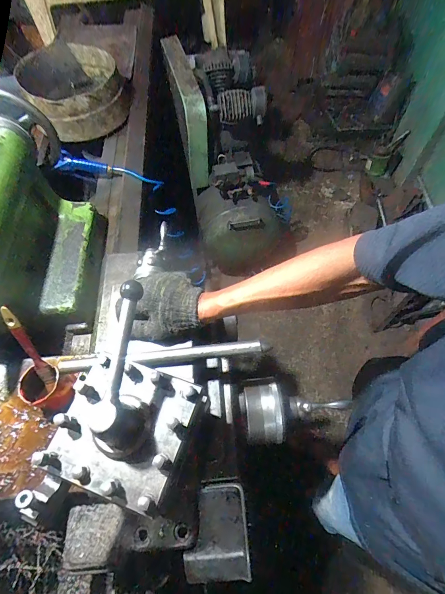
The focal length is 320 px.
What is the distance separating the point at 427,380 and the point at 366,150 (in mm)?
2184

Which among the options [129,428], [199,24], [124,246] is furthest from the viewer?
[199,24]

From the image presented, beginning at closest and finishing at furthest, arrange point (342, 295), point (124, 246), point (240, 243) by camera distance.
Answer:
point (342, 295)
point (124, 246)
point (240, 243)

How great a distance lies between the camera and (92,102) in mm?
901

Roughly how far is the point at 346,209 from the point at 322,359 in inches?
34.73

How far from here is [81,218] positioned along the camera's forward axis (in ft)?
2.407

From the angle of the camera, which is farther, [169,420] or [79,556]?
[79,556]

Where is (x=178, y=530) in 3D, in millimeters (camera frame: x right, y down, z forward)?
(-67, 355, 481)

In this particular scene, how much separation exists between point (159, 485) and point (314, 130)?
221.4 cm

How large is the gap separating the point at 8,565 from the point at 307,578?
0.971 m

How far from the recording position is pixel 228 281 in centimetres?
167.1

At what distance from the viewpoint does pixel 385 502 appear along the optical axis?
465mm

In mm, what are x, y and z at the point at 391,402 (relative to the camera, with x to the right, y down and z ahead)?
(266, 166, 498)

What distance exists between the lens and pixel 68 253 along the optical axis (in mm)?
689

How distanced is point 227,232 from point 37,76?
807 mm

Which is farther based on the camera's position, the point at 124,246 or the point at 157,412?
the point at 124,246

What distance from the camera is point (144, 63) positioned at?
122.2 cm

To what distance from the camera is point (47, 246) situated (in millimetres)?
683

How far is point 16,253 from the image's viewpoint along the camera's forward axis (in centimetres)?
58.8

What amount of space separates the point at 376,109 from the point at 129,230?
169.3cm

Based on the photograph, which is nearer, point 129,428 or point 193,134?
point 129,428

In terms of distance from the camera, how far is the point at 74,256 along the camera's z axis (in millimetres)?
687

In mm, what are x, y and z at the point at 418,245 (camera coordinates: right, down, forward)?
(180, -47, 291)
